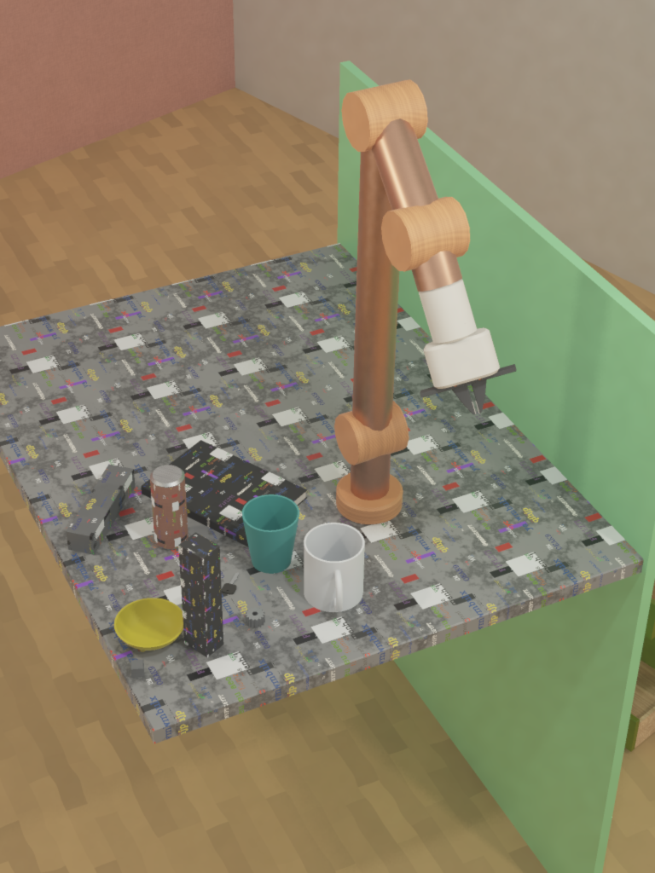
What distance is the spot at (363, 523) from the camera at?
2.59 m.
Could you figure out which of the spot at (86, 184) and the bowl near (149, 623) is farther away?
The spot at (86, 184).
Which is closer to where the photo was taken from, the mug near (333, 567) or the spot at (386, 78)?
The mug near (333, 567).
In three-dimensional space, how far apart are the box near (101, 509) and the mug near (333, 567)?
0.41 m.
